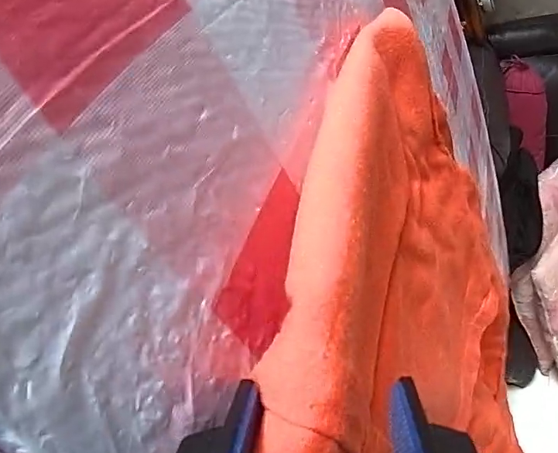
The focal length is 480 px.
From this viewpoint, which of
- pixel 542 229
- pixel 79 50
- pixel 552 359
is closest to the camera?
pixel 79 50

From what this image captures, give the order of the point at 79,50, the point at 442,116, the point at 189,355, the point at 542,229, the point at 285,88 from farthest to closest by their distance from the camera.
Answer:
the point at 542,229 → the point at 442,116 → the point at 285,88 → the point at 189,355 → the point at 79,50

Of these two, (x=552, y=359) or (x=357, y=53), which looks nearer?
(x=357, y=53)

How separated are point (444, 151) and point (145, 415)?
0.22 m

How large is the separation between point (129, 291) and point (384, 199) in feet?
0.40

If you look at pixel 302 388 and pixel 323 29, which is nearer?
pixel 302 388

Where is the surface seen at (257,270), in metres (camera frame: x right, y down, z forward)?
(-0.006, 0.012, 0.133)

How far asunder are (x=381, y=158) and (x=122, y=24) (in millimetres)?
118

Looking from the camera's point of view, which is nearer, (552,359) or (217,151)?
(217,151)

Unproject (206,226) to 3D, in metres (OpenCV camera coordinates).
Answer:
(-0.018, 0.000, 0.116)

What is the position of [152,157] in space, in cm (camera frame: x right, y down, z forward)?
(-2.8, -1.6, 10.3)

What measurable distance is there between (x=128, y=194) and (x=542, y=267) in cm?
106.8

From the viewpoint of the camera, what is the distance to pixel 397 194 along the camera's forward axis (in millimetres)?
205

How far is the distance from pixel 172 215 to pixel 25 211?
3.8 centimetres

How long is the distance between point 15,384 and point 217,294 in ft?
0.19

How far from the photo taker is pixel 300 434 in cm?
10.6

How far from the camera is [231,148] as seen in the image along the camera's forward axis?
128 millimetres

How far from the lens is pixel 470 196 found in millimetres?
291

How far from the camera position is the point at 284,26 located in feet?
0.51

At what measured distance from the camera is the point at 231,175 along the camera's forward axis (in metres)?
0.13

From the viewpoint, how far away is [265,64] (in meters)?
0.14

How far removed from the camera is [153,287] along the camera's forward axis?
3.94 inches

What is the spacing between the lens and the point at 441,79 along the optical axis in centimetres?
37.8
